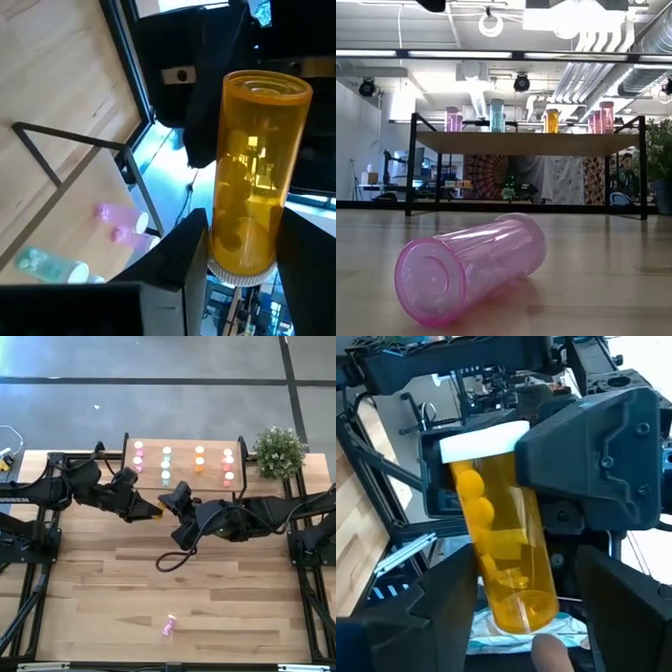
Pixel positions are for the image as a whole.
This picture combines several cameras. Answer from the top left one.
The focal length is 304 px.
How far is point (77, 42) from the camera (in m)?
0.481
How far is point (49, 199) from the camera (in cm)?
31.2
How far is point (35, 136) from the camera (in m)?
0.442
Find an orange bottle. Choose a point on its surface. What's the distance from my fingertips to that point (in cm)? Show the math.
Where the fingertips would meet: pixel (243, 220), depth ≈ 10.9 cm
Orange bottle: pixel (254, 173), depth ≈ 8.5 cm
Forward = object depth − fingertip depth = 8.5 − 10.9 = -2.4 cm
Right of the fingertips ≈ 0.1 cm
Down from the fingertips ≈ -1.7 cm
Straight-line distance = √(forward² + right² + down²) = √((-2.4)² + 0.1² + (-1.7)²) = 2.9 cm
